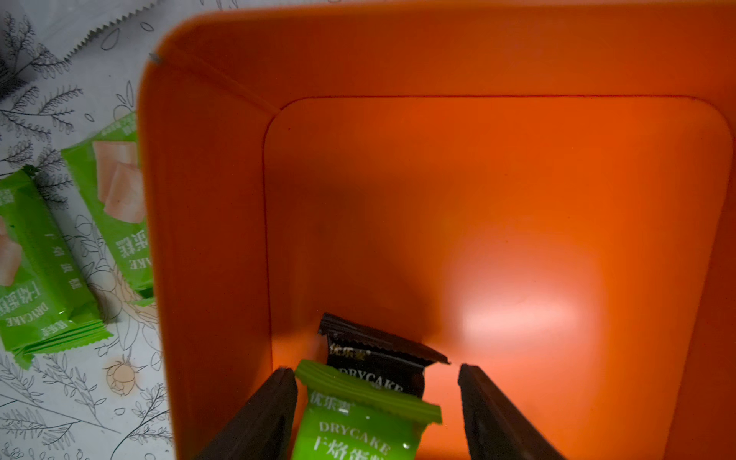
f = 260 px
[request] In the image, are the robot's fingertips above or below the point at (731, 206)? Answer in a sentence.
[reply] In the image, the robot's fingertips are below the point at (731, 206).
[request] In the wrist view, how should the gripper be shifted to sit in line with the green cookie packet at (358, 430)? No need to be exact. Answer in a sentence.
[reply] The horizontal and vertical correction to target the green cookie packet at (358, 430) is 4 mm left and 6 mm down.
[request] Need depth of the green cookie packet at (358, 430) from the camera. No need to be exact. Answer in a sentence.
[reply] The camera is separated from the green cookie packet at (358, 430) by 86 mm.
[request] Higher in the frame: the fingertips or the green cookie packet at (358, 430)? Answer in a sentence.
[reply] In the frame, the fingertips appear higher than the green cookie packet at (358, 430).
